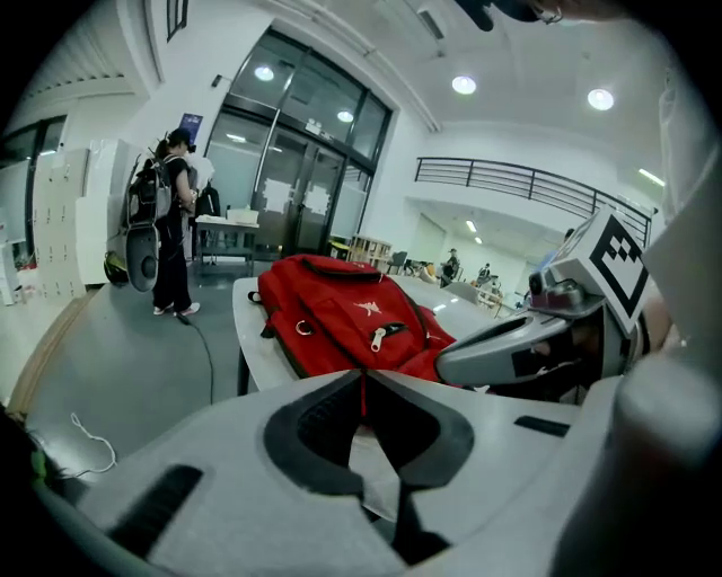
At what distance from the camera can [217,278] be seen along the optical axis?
6.077 feet

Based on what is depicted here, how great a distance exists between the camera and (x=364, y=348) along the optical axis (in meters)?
0.251

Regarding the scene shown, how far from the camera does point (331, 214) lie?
3.440 meters

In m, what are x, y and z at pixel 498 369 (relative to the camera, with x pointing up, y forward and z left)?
(-0.055, 0.091, -0.093)

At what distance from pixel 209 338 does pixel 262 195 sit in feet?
8.043

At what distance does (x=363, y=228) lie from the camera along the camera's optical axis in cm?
400.8

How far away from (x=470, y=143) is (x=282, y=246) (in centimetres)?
518.8

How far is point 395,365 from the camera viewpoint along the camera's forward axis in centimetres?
25.4

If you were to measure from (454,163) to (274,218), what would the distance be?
4.495 m

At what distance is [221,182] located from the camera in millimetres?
1876

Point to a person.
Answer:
(169, 220)

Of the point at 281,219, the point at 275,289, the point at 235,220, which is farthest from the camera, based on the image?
the point at 281,219

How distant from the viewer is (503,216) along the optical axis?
3.023 meters

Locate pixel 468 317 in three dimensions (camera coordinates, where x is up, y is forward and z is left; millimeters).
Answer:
(-129, 685, -480)

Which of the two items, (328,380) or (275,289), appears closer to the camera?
(328,380)

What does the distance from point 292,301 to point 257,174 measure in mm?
3070

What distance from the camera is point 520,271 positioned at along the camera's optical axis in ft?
12.312

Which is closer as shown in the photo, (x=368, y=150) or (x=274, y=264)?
(x=274, y=264)
